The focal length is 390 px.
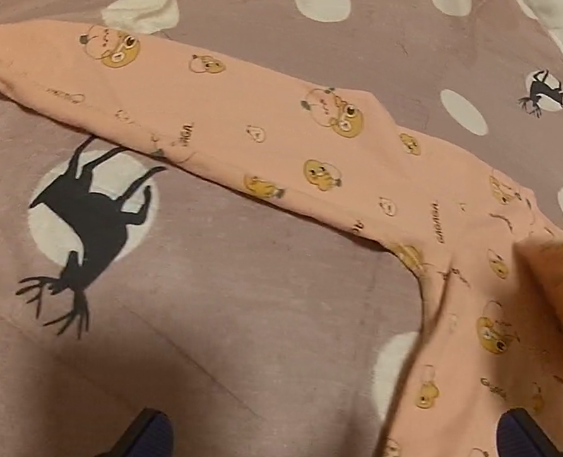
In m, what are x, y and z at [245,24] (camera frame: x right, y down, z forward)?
(-0.037, -0.178, 0.302)

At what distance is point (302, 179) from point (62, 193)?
13.6cm

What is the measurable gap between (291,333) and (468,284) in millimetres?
134

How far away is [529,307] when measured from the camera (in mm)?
262

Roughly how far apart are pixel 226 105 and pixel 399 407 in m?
0.21

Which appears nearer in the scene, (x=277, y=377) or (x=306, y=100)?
(x=277, y=377)

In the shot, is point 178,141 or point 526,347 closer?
point 178,141

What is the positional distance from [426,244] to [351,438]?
0.13m

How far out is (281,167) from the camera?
0.757 feet

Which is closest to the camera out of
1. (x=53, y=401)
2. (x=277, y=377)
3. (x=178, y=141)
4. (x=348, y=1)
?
(x=53, y=401)

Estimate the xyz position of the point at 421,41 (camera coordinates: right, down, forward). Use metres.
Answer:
(0.152, -0.228, 0.400)

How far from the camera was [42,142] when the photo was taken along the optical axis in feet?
0.60

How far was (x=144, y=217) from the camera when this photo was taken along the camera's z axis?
0.18 m

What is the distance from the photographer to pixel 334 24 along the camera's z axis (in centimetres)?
35.7

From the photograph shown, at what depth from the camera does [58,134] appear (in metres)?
0.19

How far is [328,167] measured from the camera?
0.24 m

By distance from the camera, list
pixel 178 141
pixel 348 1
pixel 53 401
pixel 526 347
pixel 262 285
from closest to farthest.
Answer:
1. pixel 53 401
2. pixel 262 285
3. pixel 178 141
4. pixel 526 347
5. pixel 348 1

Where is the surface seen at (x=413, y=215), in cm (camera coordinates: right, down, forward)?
(8.6, -1.0, 24.7)

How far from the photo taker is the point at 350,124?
0.912 feet

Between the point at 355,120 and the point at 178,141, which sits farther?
the point at 355,120

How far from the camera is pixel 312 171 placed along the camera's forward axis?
238 mm

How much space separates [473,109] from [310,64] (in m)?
0.21

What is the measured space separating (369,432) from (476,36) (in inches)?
19.19
